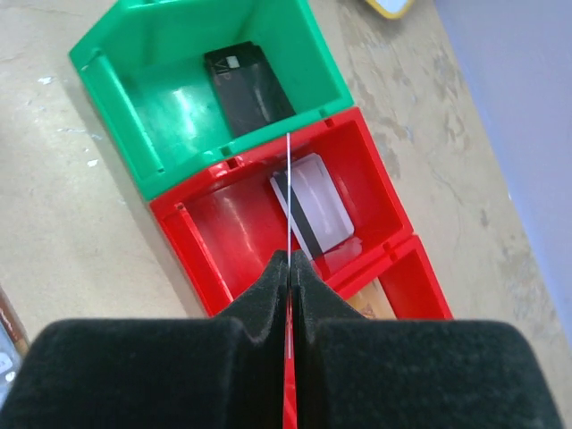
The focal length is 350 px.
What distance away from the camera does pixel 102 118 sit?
255 mm

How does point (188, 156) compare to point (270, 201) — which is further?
point (270, 201)

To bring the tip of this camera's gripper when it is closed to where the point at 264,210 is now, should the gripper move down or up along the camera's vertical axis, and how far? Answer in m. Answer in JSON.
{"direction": "up", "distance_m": 0.024}

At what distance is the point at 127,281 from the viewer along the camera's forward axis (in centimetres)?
27.4

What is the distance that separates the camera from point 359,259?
0.273 meters

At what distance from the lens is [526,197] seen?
1.594ft

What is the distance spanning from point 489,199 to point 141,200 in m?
0.431

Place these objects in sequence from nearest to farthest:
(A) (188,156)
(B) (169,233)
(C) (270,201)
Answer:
(B) (169,233) → (A) (188,156) → (C) (270,201)

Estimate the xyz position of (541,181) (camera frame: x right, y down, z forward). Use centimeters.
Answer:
(33.4, -5.0, 46.5)

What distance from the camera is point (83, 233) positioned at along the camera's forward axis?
265 millimetres

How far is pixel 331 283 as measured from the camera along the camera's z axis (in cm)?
25.9

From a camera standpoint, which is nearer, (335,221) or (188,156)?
(188,156)

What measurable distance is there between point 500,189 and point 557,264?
13.7 cm

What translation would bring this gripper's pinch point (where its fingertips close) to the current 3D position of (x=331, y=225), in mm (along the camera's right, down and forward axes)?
(39, -10, 194)

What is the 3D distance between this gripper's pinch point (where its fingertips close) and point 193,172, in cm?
12.2

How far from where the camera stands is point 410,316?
1.138 feet

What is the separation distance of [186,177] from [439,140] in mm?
335

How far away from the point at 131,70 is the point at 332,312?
0.947 ft

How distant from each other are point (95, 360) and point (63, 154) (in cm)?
28.9

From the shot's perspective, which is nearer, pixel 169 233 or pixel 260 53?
pixel 169 233

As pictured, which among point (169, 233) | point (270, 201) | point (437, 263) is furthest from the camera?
point (437, 263)

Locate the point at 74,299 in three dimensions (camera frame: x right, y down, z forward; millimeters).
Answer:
(-162, 60, 258)

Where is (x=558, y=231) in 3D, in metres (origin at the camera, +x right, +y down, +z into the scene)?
(0.364, 0.016, 0.473)

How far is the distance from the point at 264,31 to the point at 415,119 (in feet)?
0.699

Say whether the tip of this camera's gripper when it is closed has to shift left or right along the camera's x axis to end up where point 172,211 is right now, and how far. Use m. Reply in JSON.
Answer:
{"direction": "left", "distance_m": 0.085}

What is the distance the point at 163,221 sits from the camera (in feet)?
0.853

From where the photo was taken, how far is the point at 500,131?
18.84 inches
